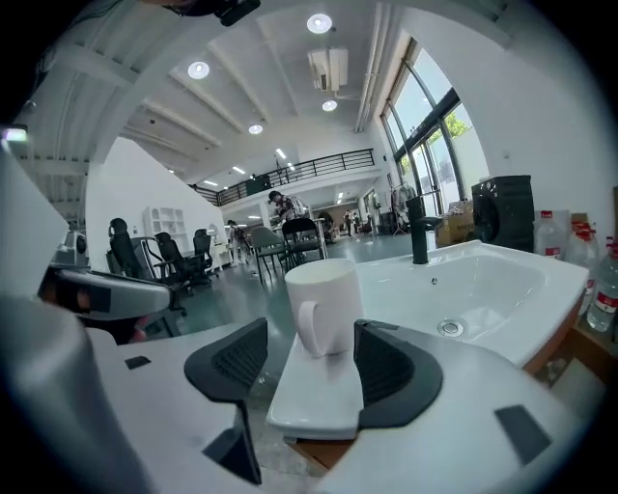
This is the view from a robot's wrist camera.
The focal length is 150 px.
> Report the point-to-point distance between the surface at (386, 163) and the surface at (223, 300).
5.9 meters
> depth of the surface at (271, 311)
1.2 meters
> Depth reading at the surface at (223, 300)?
1.6 meters
